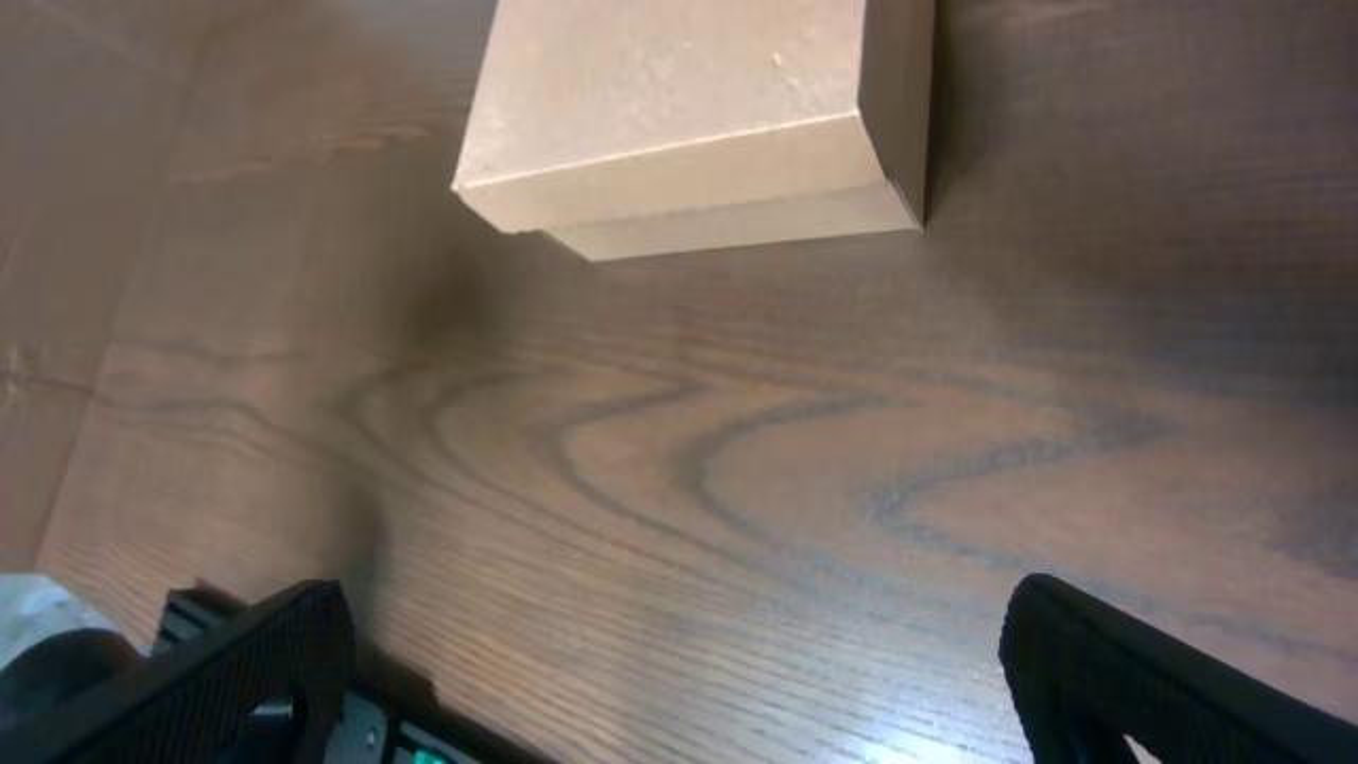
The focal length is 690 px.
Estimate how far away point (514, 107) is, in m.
0.311
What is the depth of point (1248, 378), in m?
0.235
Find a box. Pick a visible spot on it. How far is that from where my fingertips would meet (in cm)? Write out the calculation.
Where the fingertips would meet: at (671, 632), depth ≈ 9.5 cm
Box: at (690, 124), depth ≈ 25.6 cm
Forward = object depth - fingertip depth = 25.6 - 9.5 = 16.1 cm
Right of the fingertips ≈ 0.7 cm
Down from the fingertips ≈ -13.0 cm
Distance = sqrt(forward^2 + right^2 + down^2) = sqrt(16.1^2 + 0.7^2 + (-13.0)^2) = 20.7 cm
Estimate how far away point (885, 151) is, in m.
0.249
